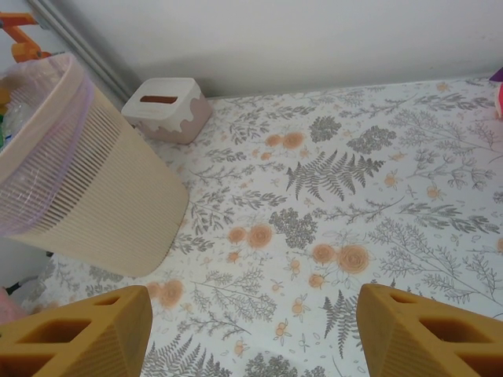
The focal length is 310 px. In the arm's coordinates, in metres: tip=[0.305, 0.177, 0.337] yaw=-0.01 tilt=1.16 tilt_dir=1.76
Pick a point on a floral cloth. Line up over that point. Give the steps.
Floral cloth: pixel (327, 192)
Spot straight below the gripper: below the picture
Offset right in the picture ≈ -0.015 m
Offset up in the picture ≈ 0.258 m
Picture right, in the arm's axes = (cos(yaw), sin(yaw)) = (cos(-0.01), sin(-0.01)) = (1.000, -0.010)
Picture up, in the arm's axes = (-sin(yaw), cos(yaw)) = (0.010, 1.000)
Move = offset right * picture right + offset up * picture up = -0.015 * (1.000, -0.010) + 0.258 * (0.010, 1.000) = (-0.012, 0.258) m
Goal = tip + move = (0.305, 0.177) + (-0.012, 0.258) = (0.293, 0.435) m
Length of the move = sqrt((-0.012)^2 + 0.258^2) = 0.258 m
Already lined up (within 0.02 m)? 0.258 >= 0.02, so no
